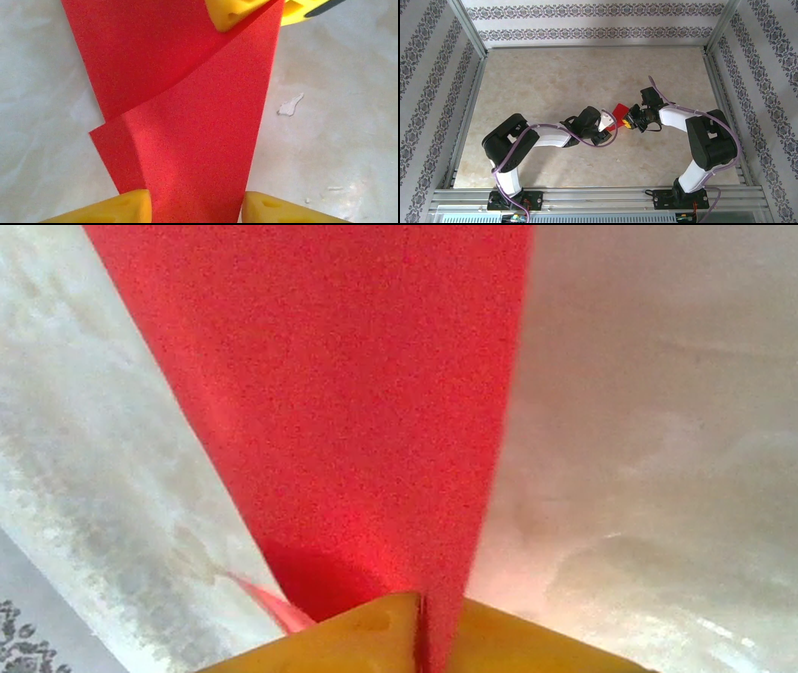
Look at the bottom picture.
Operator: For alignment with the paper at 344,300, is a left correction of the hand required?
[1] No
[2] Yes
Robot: 2
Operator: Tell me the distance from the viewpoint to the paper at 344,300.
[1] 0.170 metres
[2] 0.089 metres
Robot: 2
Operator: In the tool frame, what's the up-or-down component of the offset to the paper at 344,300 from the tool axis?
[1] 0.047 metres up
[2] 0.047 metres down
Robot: 1
